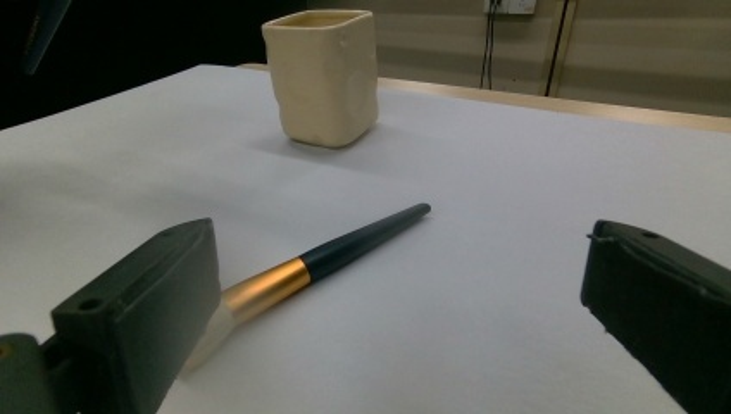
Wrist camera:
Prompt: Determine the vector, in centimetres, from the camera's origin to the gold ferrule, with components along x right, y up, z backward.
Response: (-5.5, -4.6, -20.2)

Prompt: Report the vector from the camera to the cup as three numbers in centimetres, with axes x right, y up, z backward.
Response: (-3.5, 13.1, -29.6)

